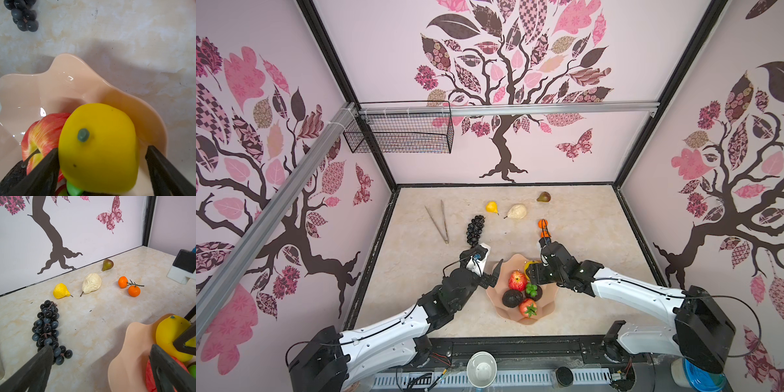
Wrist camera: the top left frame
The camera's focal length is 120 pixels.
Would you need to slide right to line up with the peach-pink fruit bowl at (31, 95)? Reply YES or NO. NO
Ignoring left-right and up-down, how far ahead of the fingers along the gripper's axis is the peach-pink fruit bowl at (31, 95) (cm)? 8.0 centimetres
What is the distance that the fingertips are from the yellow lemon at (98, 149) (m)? 0.014 metres
